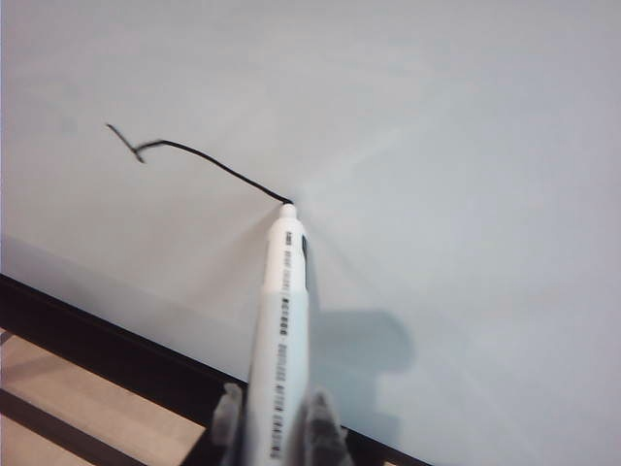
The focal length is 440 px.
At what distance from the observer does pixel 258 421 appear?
0.088 metres

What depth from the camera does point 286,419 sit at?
0.089 metres

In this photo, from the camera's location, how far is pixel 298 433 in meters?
0.088

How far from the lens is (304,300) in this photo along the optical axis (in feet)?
0.398
